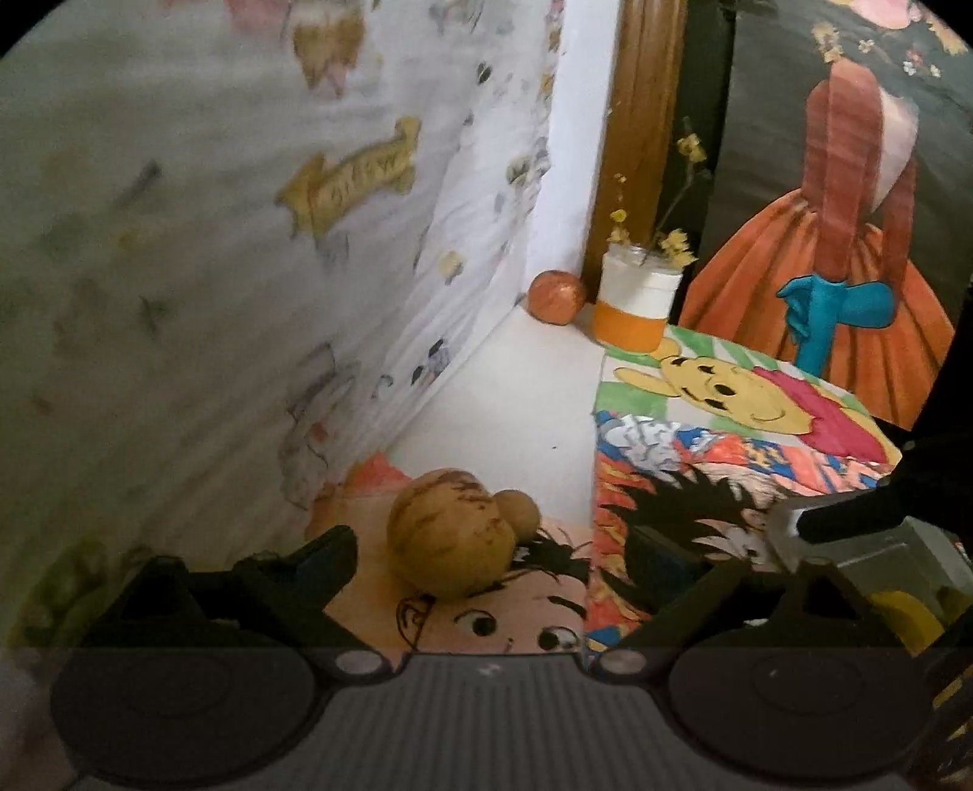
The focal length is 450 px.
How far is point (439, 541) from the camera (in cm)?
15.9
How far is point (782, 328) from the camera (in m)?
0.657
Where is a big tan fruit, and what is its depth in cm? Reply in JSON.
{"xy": [450, 533], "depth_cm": 16.0}
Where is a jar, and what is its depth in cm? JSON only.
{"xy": [636, 305], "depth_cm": 42.0}
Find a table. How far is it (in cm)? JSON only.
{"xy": [517, 396], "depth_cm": 34.2}
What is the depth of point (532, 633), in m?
0.174
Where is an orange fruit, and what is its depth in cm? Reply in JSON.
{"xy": [555, 297], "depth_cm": 46.5}
